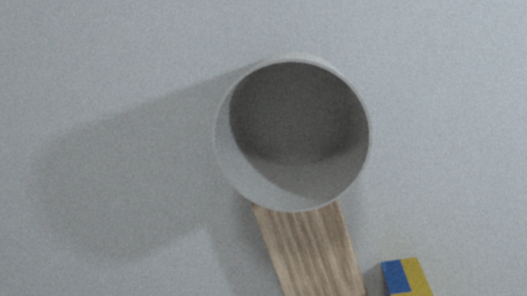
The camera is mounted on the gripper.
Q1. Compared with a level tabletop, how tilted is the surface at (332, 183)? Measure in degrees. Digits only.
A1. 87

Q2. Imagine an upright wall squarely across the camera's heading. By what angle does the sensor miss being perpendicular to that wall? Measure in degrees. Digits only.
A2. 19

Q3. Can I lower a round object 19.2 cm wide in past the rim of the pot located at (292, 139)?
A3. No.

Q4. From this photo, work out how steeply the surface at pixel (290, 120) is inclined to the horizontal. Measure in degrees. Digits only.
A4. 0

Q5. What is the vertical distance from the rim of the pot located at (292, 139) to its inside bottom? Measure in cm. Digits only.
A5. 8.1

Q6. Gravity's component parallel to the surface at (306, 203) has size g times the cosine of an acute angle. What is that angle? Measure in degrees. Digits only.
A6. 3

